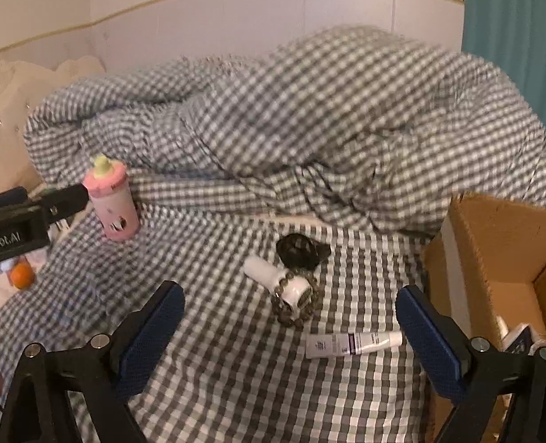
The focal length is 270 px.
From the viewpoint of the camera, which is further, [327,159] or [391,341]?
[327,159]

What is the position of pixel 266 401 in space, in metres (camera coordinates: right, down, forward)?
(-0.010, 0.192, 0.248)

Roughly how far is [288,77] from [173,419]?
1.532 ft

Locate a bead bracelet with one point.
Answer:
(293, 309)

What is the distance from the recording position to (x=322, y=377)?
0.267m

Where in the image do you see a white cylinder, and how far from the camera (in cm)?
(260, 270), 36.8 cm

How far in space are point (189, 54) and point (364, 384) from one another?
57.62 inches

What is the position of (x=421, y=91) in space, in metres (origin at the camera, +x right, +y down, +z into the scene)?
(0.232, -0.203, 0.351)

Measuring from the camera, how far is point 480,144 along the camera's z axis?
1.077 feet

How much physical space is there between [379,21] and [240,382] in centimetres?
128.2

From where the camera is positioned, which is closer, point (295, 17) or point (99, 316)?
point (99, 316)

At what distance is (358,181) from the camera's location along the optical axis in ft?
1.340

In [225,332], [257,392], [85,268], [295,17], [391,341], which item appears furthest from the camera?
[295,17]

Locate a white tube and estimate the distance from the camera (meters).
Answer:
(353, 344), 0.291 meters

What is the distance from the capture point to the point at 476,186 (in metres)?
0.337

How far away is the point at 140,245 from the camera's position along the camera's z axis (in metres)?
0.463

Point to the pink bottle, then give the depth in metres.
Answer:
[112, 204], 0.426 metres

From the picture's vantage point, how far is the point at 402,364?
264mm

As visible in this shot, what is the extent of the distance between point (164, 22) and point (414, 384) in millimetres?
1642

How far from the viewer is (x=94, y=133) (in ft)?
1.710

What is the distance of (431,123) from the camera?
1.206 feet
